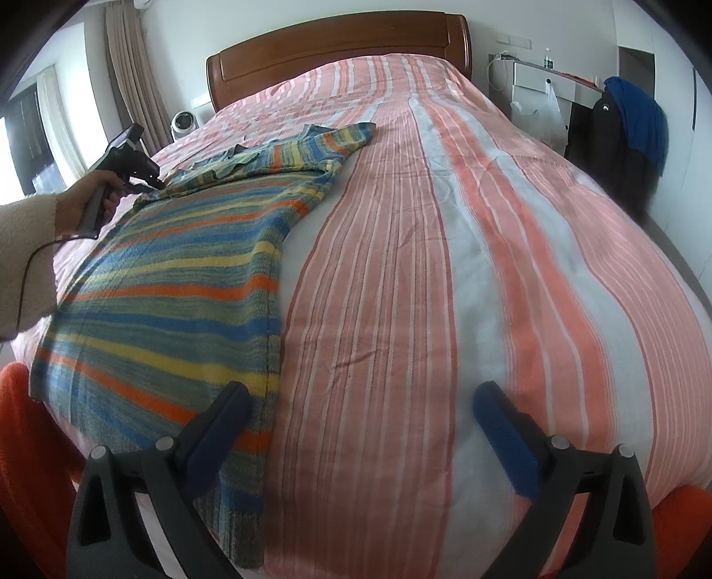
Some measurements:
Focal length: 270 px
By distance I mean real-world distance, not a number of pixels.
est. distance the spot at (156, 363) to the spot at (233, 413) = 86mm
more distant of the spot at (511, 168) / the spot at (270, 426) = the spot at (511, 168)
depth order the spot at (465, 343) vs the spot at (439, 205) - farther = the spot at (439, 205)
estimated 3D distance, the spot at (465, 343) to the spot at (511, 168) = 240mm
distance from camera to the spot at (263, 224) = 186mm
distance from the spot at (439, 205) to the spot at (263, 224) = 138mm
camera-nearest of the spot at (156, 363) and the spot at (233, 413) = the spot at (233, 413)
